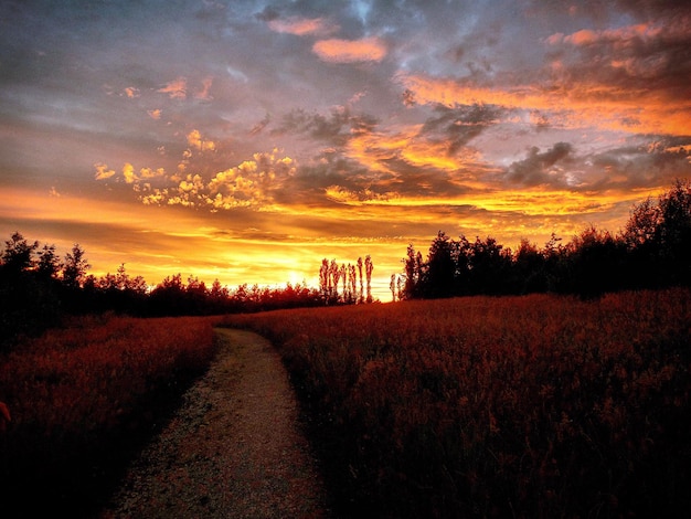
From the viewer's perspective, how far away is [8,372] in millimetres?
8508

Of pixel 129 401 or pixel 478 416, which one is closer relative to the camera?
pixel 478 416

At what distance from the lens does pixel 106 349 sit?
37.1 ft

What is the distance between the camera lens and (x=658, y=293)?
12.5 meters

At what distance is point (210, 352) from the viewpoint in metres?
13.8

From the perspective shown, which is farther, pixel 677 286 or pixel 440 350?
pixel 677 286

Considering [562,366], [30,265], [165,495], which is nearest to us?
[165,495]

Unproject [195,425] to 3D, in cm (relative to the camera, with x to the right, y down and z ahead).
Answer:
(-334, 371, 718)

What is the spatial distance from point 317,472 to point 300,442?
108 cm

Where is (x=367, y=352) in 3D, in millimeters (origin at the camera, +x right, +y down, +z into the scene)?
(628, 2720, 9367)

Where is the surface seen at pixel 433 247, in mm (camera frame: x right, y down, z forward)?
(15272, -2017, 55906)

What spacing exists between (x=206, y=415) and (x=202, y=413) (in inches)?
7.6

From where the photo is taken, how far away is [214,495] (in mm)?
4816

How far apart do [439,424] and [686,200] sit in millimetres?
30341

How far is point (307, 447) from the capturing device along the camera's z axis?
602 cm

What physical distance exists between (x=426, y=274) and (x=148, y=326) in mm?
44850

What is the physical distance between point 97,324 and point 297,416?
20.0 metres

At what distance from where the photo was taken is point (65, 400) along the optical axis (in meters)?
6.41

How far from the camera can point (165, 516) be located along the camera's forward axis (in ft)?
14.6

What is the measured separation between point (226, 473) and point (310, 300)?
232 feet

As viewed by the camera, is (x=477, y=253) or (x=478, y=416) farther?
(x=477, y=253)

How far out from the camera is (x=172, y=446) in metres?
6.26

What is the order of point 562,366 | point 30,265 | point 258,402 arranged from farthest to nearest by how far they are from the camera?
point 30,265, point 258,402, point 562,366
